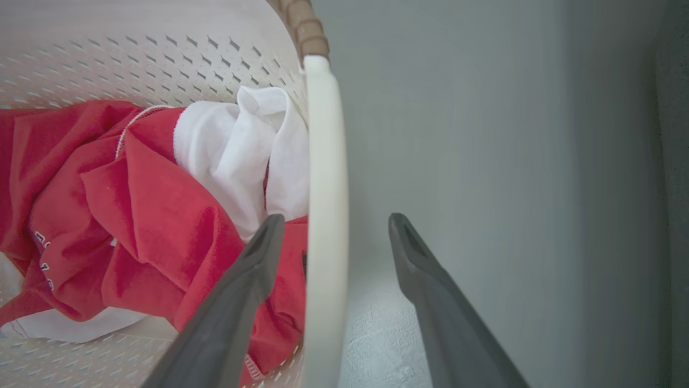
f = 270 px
Query: Along the viewing direction, how far away is the point at (363, 63)? Round it. Answer in a sentence.
Result: The point at (363, 63) is at a depth of 8 inches.
Query: Report the depth value at the point at (601, 176). Round it. Answer in a sentence.
Result: Measured from the camera, the point at (601, 176) is 7 inches away.
Query: I'm wondering how far the point at (227, 172) is from the point at (601, 176). Round it. Answer in a sentence.
Result: The 3D distance between the point at (601, 176) and the point at (227, 172) comes to 10 inches.
